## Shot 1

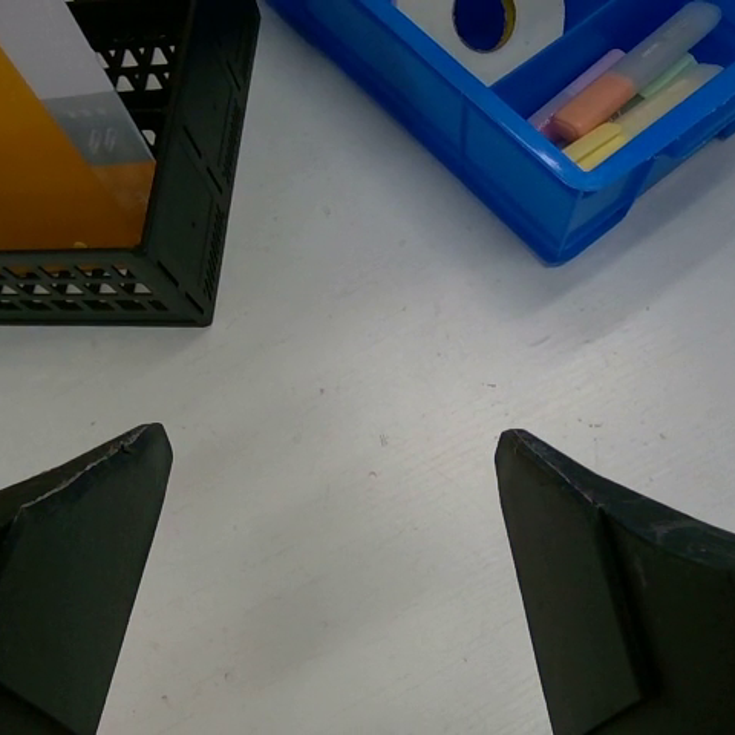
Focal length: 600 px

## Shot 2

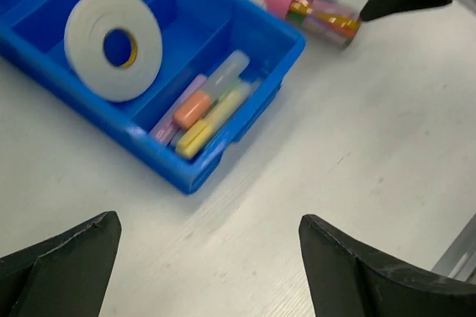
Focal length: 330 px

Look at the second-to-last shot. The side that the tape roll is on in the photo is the right.
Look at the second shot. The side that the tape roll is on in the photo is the left.
